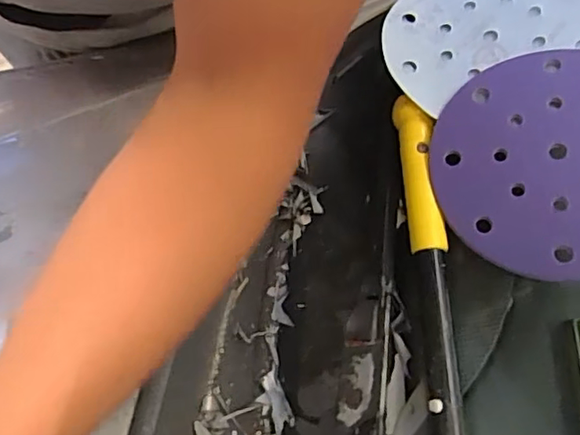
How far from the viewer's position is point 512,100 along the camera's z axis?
1.133 feet

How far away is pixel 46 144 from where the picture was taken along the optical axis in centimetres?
41.3

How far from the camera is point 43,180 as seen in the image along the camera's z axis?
40.3 cm

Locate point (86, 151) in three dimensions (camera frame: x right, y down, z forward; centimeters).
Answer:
(-14.4, -4.8, 40.9)

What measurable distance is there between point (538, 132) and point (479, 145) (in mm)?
34

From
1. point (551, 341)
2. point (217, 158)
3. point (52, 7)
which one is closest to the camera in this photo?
point (217, 158)

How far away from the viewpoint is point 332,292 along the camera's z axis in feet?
1.32

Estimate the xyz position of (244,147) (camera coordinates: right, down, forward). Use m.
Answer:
(-0.019, -0.031, 0.246)

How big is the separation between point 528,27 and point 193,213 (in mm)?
264

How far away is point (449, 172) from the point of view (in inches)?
13.80

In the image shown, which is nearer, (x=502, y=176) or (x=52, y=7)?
(x=502, y=176)

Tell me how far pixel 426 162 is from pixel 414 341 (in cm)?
11.2

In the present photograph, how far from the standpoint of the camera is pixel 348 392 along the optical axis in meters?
0.33

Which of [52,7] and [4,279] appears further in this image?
[52,7]

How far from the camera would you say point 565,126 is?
32.8 cm

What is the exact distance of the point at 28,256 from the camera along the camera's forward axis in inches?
15.16

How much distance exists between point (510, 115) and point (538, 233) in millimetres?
75

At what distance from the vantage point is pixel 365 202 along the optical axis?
0.41 meters

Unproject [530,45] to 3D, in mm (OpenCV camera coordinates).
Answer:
(159, -113, 363)

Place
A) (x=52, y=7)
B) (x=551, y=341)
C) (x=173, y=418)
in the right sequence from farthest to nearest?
(x=52, y=7), (x=173, y=418), (x=551, y=341)

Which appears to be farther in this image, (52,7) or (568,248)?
(52,7)

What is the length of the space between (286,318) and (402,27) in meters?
0.22

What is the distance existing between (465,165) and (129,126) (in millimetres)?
236
